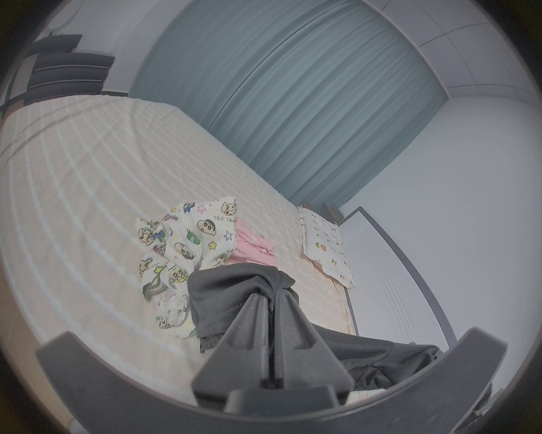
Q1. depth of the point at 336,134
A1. 1.287 m

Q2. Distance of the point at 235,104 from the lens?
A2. 1.263 m

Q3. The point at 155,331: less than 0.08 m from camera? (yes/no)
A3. no

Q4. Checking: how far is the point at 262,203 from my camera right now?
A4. 0.910 m

